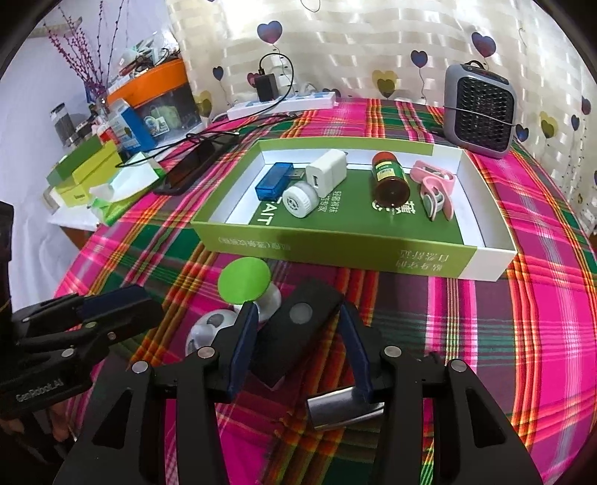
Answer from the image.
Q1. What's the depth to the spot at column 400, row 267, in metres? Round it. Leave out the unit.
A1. 0.14

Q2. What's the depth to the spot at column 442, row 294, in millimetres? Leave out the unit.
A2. 131

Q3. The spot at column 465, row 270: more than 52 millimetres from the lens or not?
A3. Yes

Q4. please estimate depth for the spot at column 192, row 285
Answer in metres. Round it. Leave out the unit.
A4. 0.17

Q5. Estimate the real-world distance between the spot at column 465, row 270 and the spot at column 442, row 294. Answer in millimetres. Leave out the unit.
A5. 23

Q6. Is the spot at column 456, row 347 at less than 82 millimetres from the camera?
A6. No

